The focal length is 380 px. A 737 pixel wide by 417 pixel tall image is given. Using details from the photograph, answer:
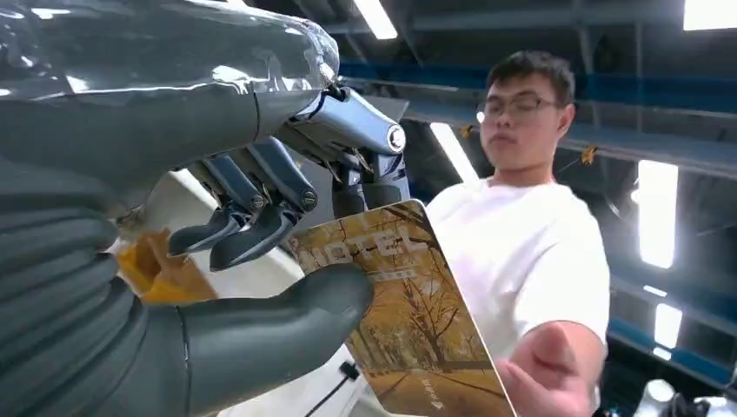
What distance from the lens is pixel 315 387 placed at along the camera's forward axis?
489 millimetres

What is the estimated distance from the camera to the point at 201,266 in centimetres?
77.0

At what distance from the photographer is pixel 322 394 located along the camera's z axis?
0.496 m

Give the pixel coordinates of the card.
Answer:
[408, 321]
